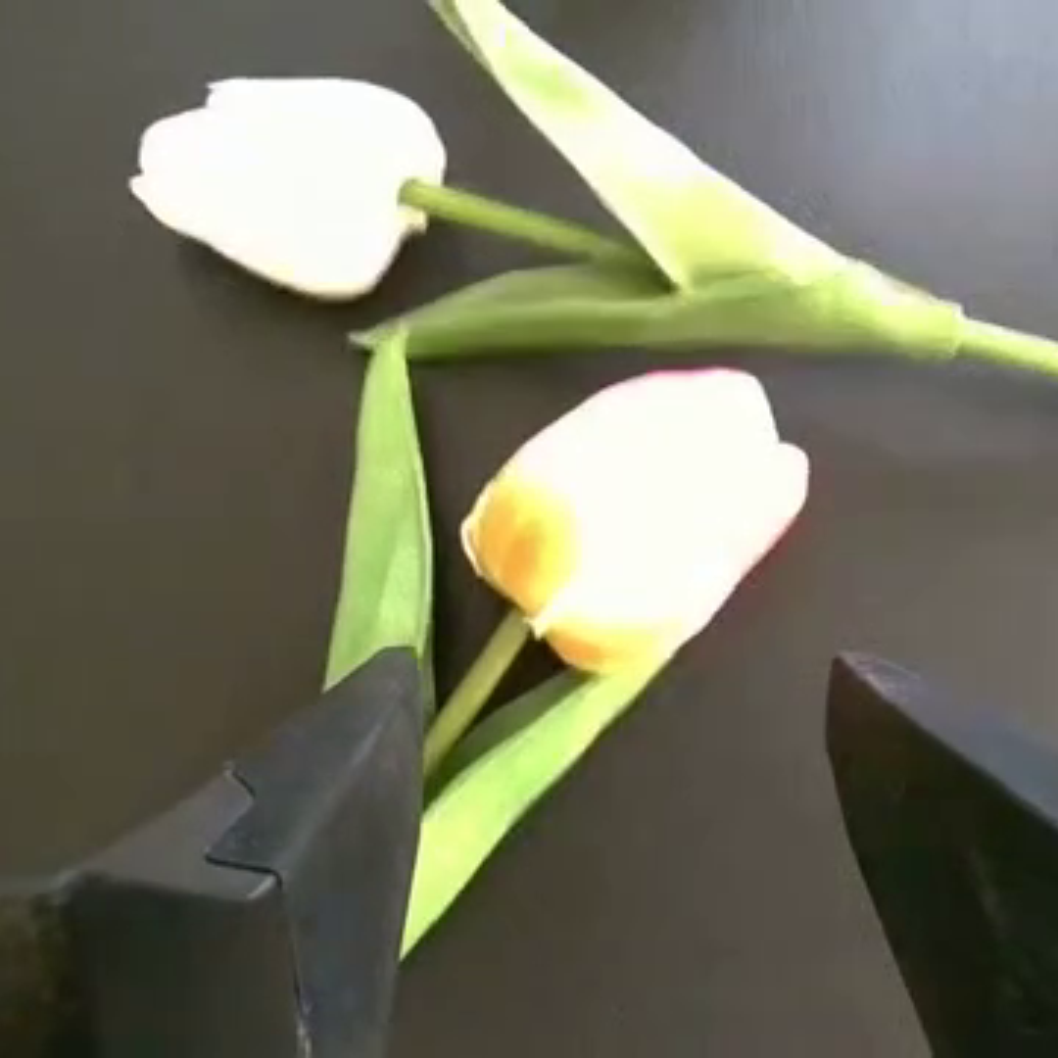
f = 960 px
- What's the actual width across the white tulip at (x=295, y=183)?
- 44 millimetres
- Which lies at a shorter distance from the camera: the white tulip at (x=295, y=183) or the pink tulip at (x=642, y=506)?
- The pink tulip
